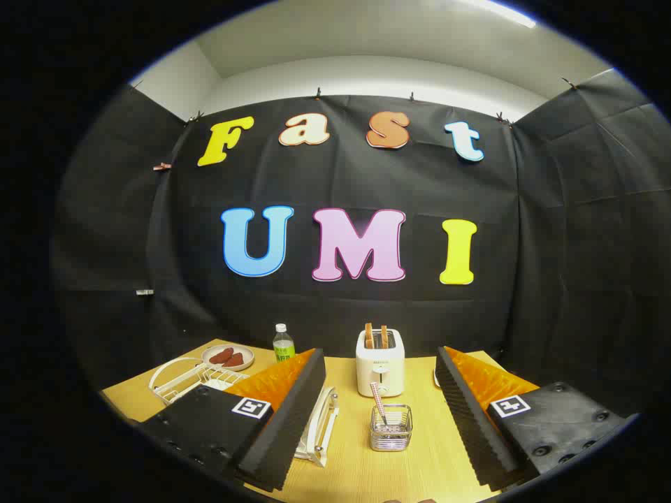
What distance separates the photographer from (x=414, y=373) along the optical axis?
582 mm

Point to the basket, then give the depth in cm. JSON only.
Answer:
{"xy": [391, 427], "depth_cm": 31.3}

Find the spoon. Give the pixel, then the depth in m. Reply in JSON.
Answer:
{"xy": [379, 403], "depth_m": 0.327}

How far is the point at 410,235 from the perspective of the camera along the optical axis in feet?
2.70

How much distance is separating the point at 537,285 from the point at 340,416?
0.94m

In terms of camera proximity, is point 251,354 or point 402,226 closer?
point 251,354

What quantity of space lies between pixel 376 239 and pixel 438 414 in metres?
0.68

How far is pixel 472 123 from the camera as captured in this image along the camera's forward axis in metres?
0.84

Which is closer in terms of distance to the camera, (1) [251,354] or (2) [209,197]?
(1) [251,354]

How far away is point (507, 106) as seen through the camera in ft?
2.84

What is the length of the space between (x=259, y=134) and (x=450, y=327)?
129.3 cm

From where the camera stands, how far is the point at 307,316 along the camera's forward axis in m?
0.83

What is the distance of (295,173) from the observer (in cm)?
87.2

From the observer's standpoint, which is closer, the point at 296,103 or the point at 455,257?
the point at 455,257

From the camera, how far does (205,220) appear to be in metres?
0.89

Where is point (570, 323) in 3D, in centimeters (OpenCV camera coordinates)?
(86.1, 31.1, 46.8)

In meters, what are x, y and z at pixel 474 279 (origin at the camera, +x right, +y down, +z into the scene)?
(0.558, 0.131, 0.800)

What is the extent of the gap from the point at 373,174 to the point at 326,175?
0.18 m

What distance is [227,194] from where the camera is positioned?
2.917 ft
